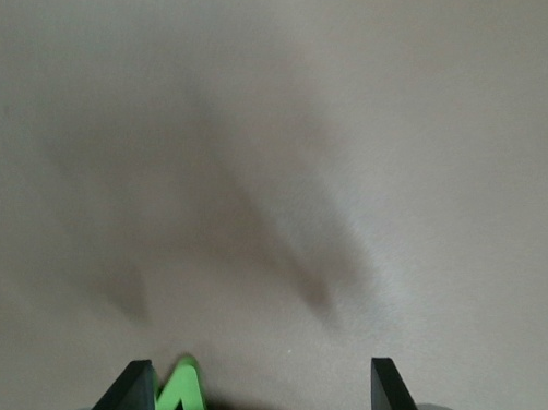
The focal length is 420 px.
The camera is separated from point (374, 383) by 14 centimetres.
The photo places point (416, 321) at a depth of 20 centimetres.
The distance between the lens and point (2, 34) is 18 centimetres.
